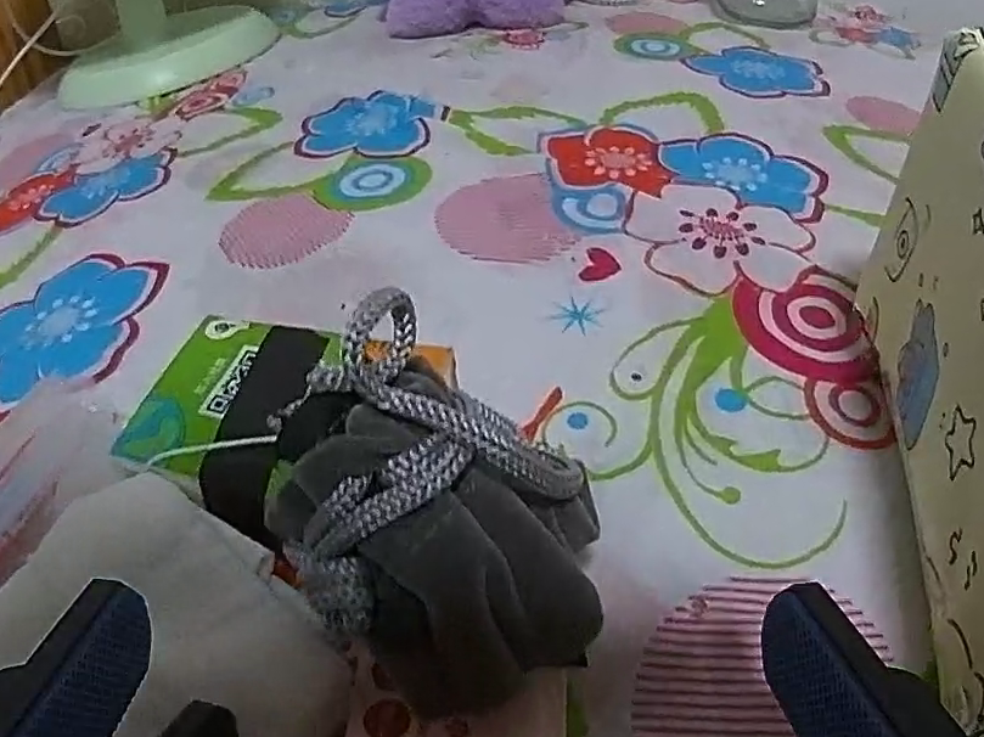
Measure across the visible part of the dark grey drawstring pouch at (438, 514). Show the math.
Real size ≈ 4.4 cm
Edge pixels: (330, 625), (519, 432)
Size in pixels = sqrt((519 - 330)^2 + (625 - 432)^2) = 270 px
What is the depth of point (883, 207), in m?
0.261
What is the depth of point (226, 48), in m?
0.466
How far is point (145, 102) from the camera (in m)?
0.437
